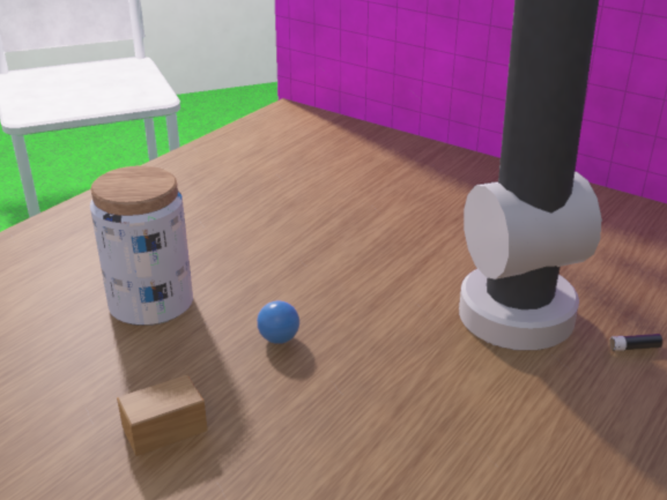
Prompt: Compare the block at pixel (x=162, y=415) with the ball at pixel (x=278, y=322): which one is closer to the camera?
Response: block

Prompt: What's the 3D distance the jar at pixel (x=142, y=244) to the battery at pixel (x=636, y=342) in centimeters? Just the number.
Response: 49

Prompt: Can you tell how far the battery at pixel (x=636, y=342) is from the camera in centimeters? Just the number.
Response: 81

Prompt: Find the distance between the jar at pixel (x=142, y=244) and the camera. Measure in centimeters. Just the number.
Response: 80

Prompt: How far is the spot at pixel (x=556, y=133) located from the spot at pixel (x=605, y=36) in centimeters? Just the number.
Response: 39

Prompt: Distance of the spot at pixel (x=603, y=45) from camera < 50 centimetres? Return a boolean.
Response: False

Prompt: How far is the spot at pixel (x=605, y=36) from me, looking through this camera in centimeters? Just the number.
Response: 105

